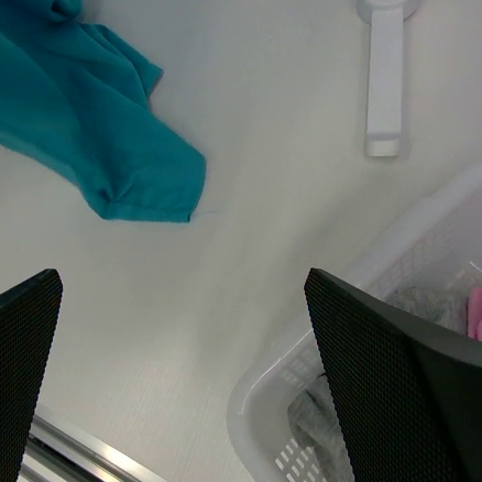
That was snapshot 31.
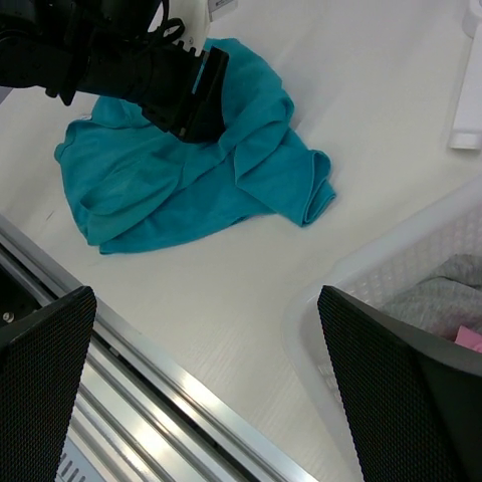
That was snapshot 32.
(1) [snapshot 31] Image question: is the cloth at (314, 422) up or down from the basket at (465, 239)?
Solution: down
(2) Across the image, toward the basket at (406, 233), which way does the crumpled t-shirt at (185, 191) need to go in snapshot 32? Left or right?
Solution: right
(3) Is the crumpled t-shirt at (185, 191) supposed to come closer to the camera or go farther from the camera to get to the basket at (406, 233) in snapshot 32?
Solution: closer
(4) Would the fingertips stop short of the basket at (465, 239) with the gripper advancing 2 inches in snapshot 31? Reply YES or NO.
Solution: YES
